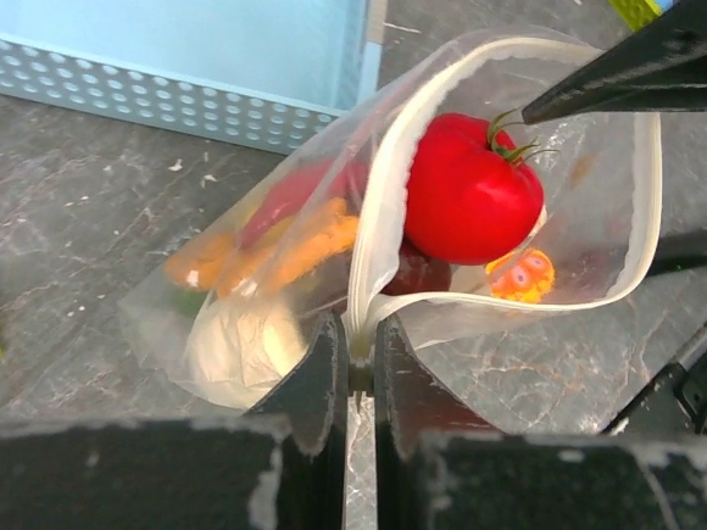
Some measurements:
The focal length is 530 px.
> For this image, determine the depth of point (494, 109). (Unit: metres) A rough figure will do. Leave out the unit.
0.26
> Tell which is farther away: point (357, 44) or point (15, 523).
point (357, 44)
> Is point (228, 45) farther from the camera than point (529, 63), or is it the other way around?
point (228, 45)
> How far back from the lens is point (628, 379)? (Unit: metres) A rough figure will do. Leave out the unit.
0.43
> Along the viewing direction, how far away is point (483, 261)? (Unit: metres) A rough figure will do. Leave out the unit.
0.26
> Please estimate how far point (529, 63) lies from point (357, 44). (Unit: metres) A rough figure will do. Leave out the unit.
0.20
